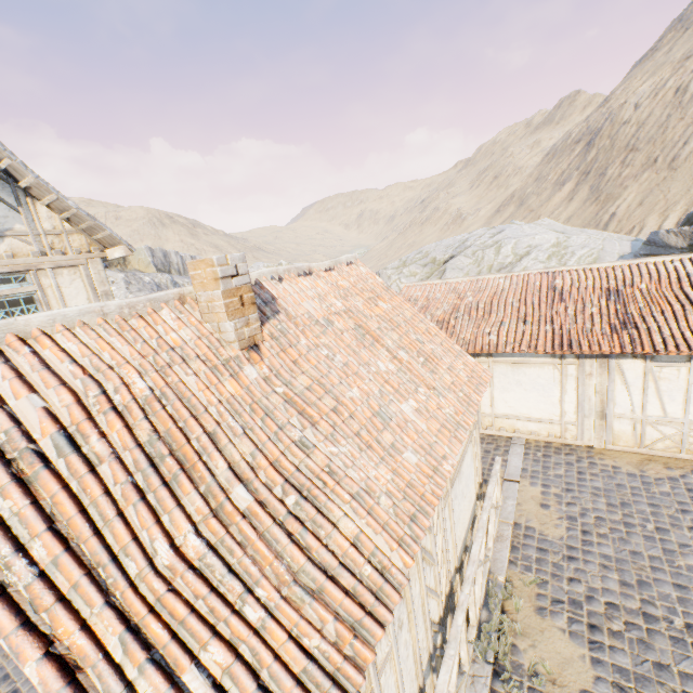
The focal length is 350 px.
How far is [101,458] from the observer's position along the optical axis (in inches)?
112

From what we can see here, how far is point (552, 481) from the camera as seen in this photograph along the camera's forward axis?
850 centimetres

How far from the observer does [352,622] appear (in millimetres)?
2963

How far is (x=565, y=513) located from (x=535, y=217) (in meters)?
52.3

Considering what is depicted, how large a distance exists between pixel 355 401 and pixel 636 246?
2604 centimetres

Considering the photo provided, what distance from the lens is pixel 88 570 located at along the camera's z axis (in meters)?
2.36

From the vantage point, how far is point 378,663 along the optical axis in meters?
3.26

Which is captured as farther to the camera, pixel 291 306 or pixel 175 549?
pixel 291 306

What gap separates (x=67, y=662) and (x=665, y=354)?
1009cm

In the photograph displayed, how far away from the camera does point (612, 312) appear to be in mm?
8789

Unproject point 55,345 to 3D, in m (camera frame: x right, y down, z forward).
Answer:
(-2.76, -0.01, 3.29)

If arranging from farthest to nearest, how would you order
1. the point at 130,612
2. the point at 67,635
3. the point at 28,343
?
the point at 28,343 → the point at 130,612 → the point at 67,635

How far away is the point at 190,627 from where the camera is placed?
240cm

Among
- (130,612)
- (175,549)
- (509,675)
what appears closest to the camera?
(130,612)

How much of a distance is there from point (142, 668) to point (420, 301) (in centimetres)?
1162

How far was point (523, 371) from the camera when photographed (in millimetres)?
9805

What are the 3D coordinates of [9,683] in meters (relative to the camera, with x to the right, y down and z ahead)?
(-5.82, 5.82, 5.98)

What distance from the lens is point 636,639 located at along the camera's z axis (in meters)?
5.15

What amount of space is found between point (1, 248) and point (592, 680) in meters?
12.8

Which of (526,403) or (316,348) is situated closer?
(316,348)

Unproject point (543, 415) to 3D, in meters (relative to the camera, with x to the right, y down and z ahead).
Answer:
(5.61, 1.96, 9.90)

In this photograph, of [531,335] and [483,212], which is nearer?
[531,335]

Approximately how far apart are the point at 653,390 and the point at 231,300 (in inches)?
390
